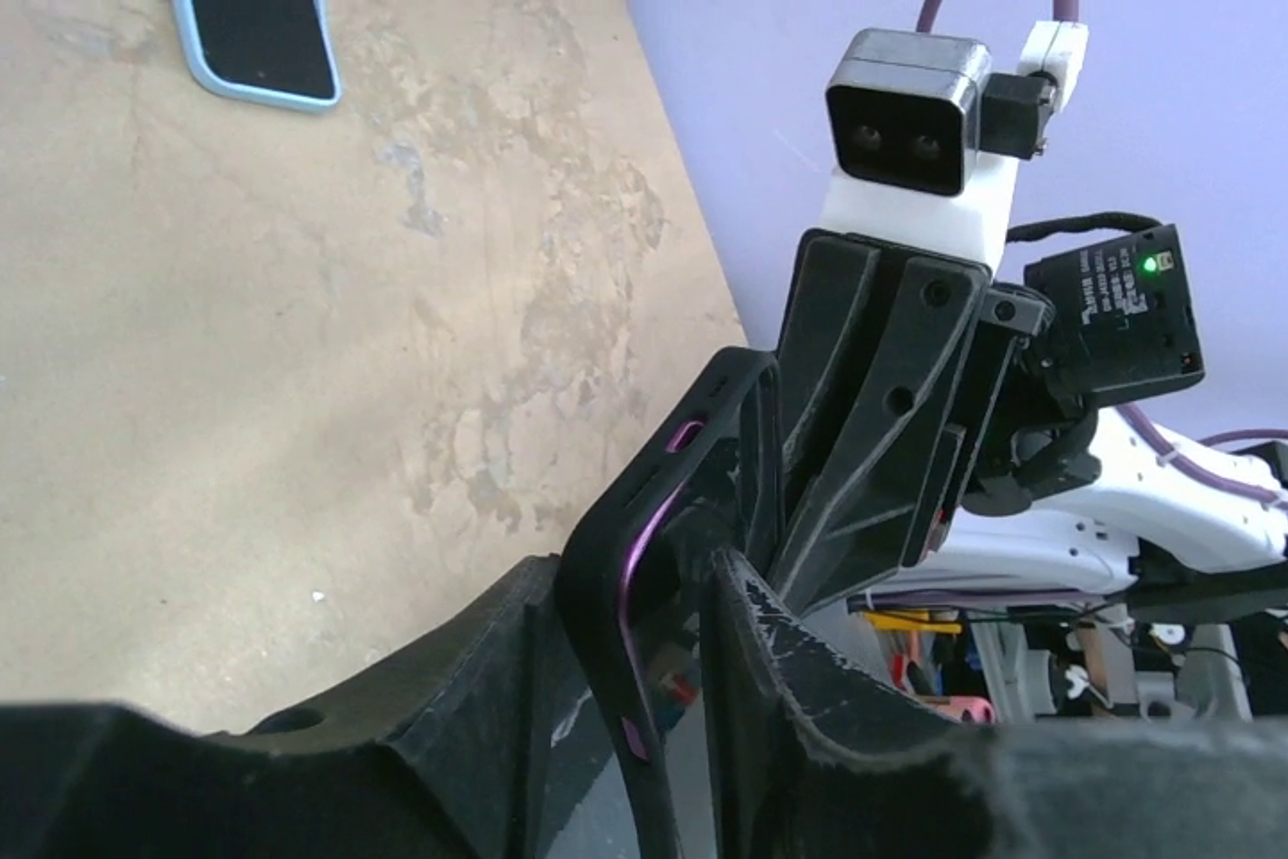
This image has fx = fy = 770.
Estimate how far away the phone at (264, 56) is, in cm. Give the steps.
True span: about 7.6 cm
Edge pixels: (185, 56), (333, 56)
Span in pixels = 333 - 185 = 148 px
Distance = focal length * true span / span in pixels = 770 * 7.6 / 148 = 39.5 cm
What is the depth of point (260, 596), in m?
0.348
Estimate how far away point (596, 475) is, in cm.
56.3
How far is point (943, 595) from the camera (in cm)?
82.9
